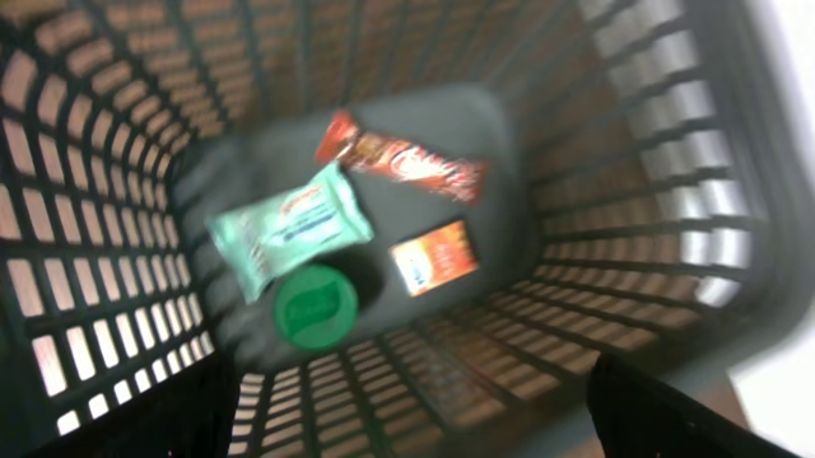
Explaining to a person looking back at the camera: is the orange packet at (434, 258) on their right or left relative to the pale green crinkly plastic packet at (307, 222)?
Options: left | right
left
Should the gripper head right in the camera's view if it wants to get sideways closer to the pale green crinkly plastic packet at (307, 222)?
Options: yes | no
no
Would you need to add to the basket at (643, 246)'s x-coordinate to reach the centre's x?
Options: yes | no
no
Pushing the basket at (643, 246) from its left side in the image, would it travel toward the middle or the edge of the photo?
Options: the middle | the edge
the edge
